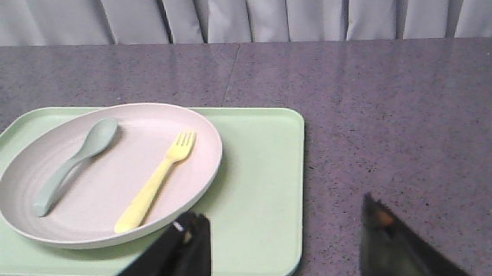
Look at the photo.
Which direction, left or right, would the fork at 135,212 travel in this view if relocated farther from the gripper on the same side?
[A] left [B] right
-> [A] left
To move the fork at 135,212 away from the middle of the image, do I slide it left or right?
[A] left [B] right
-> [A] left
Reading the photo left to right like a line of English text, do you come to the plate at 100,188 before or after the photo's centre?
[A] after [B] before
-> [B] before
